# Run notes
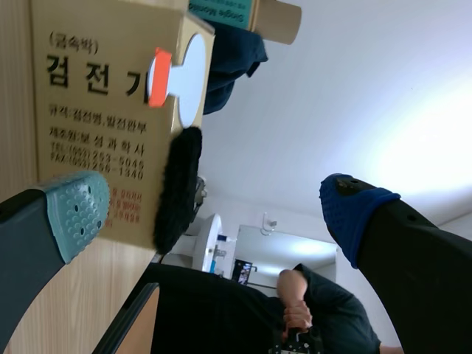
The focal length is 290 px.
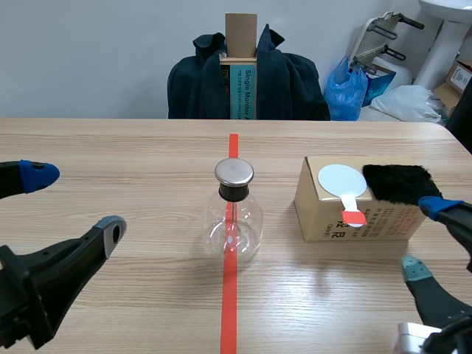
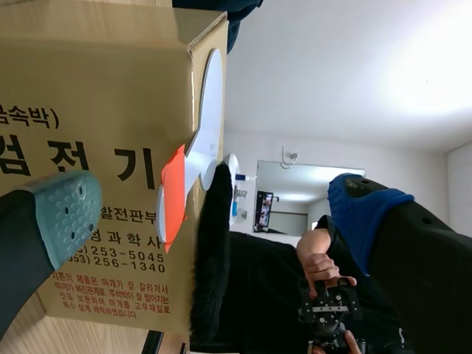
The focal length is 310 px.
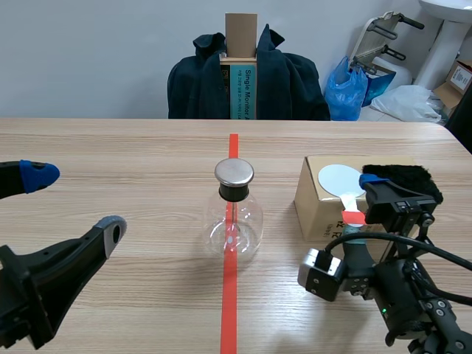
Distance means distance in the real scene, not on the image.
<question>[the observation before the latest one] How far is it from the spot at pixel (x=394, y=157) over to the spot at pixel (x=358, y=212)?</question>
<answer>Best guess: 2.73m.</answer>
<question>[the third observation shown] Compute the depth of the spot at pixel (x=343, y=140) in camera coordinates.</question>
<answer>2.51m from the camera.</answer>
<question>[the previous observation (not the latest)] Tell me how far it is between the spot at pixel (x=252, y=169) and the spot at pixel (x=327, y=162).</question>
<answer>Looks like 0.63m.</answer>
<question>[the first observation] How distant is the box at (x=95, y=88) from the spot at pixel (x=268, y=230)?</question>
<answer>That's roughly 2.54m.</answer>
